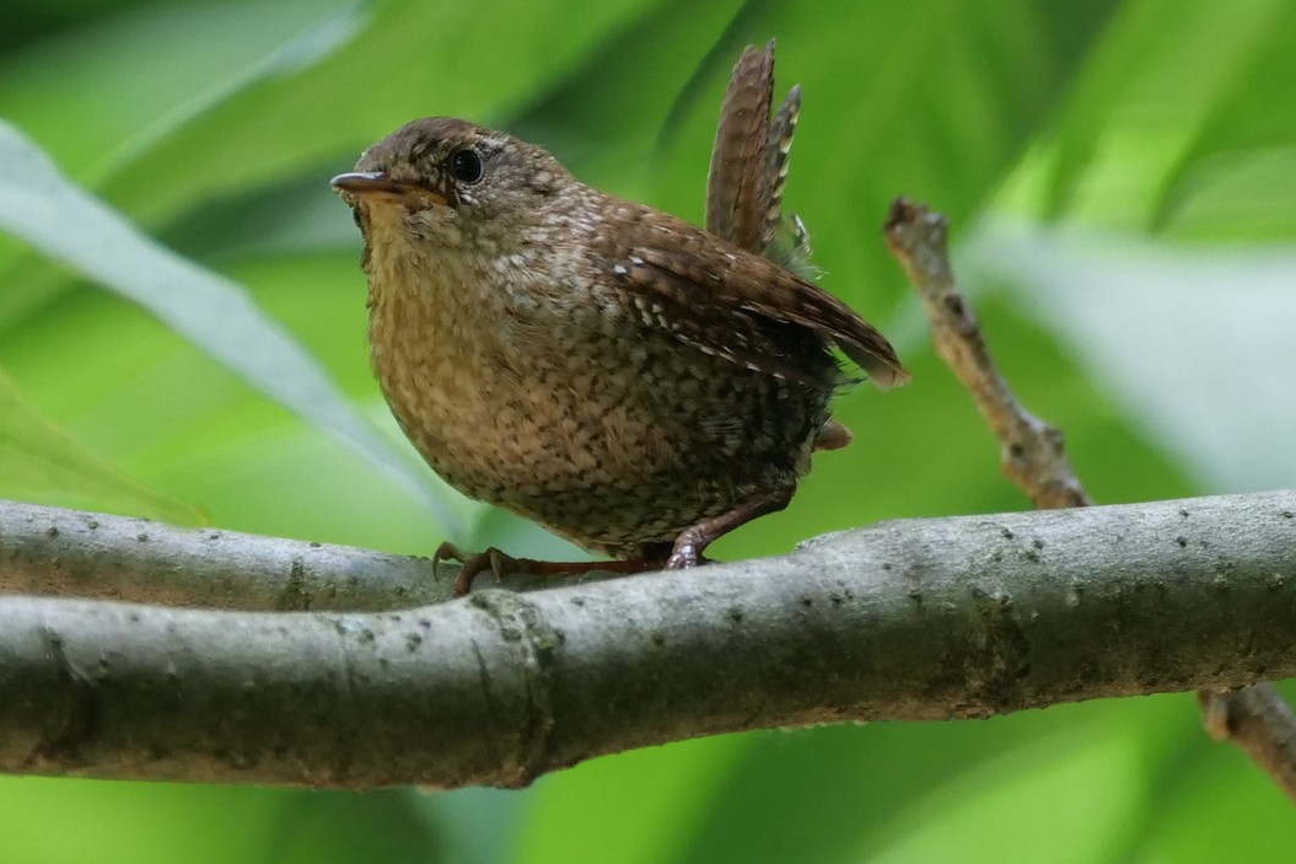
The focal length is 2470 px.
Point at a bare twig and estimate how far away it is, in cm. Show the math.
Pixel: (978, 364)
Opposite edges: (892, 204), (1060, 505)
Apparent size = sqrt((1060 - 892)^2 + (505 - 204)^2) = 345 px
True size: about 4.0 cm
Distance from the camera = focal length * true size / apparent size = 2470 * 4.0 / 345 = 28.6 cm
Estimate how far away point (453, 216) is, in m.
0.301
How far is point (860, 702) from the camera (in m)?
0.212
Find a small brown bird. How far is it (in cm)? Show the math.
Pixel: (603, 336)
Opposite edges: (333, 186), (847, 438)
Apparent size = sqrt((847 - 333)^2 + (438 - 186)^2) = 572 px
True size: about 6.8 cm
Distance from the camera = focal length * true size / apparent size = 2470 * 6.8 / 572 = 29.4 cm
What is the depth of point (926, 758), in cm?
37.4
